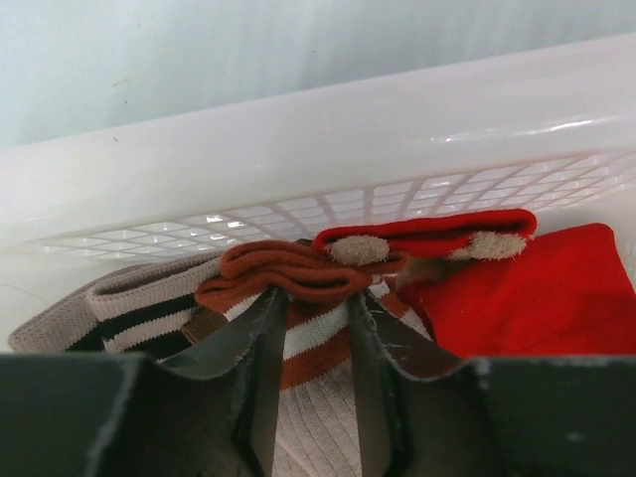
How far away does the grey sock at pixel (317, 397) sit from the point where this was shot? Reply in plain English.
The camera depth at the grey sock at pixel (317, 397) is 14.6 cm.
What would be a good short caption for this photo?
Gripper reaching into a laundry basket
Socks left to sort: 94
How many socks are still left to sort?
94 socks
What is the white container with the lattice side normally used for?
Holding laundry
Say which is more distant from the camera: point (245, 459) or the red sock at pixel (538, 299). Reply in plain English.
Of point (245, 459) and the red sock at pixel (538, 299), the more distant from the viewpoint is the red sock at pixel (538, 299).
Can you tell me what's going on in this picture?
A dark two-fingered gripper is reaching toward striped and red knitted fabric items inside a white plastic basket with a lattice side.
